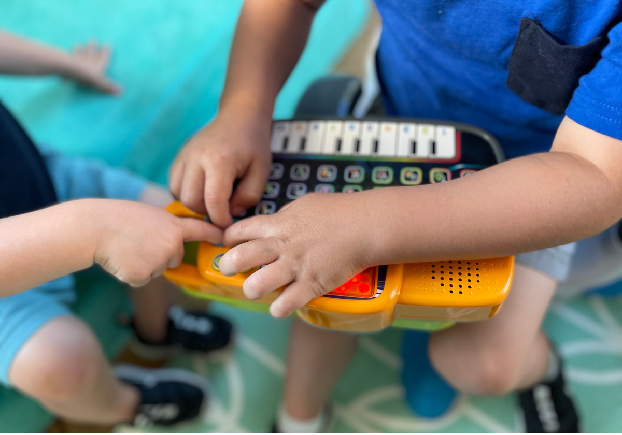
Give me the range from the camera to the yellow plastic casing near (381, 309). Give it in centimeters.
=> 45.9 centimeters
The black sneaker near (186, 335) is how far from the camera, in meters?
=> 0.818 meters
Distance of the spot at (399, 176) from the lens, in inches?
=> 21.1 inches
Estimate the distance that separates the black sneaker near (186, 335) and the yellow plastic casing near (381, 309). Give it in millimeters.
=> 431 millimeters
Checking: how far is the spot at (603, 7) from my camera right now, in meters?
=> 0.461 meters
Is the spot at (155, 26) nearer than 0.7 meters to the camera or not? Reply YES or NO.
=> NO
